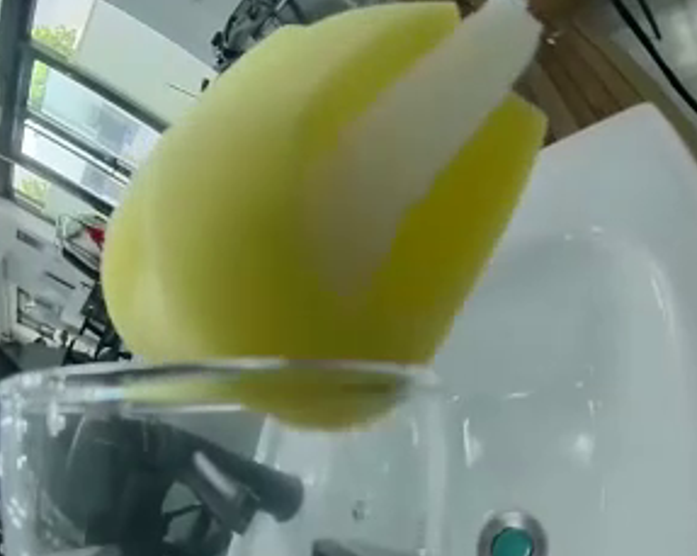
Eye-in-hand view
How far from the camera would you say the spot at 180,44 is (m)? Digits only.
2.22
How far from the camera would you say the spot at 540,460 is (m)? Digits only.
0.29
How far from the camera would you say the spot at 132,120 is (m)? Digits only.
2.98
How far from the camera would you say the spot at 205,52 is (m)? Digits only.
2.28
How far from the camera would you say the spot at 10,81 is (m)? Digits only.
2.44
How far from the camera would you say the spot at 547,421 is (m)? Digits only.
0.30
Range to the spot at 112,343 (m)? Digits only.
1.96
